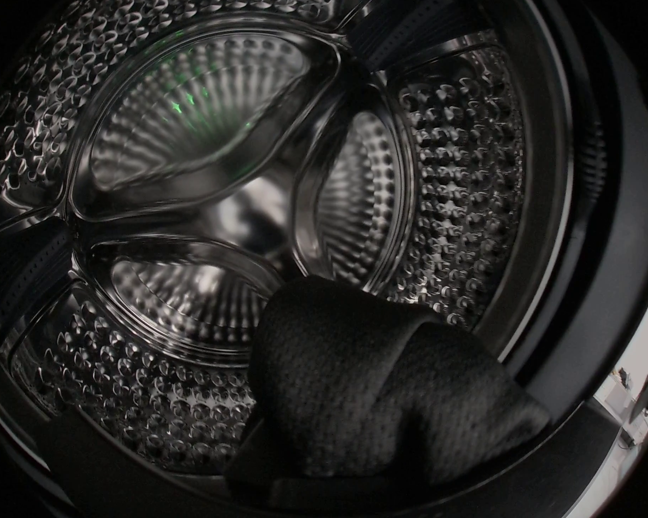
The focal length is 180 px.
The distance between the camera and pixel <182, 182> comes out to 142 millimetres.
The straight-line distance between pixel <205, 183> and pixel <170, 204> is 43 millimetres.
The actual distance between pixel <233, 181> and pixel <201, 187> is close to 32 millimetres.
From where the picture was taken, pixel <205, 183> is about 149 millimetres away.
Looking through the camera, pixel <233, 181> is about 153 millimetres away.
The distance between the lens and pixel <170, 188> is 140 millimetres.
The depth at pixel <175, 208> is 148 millimetres.
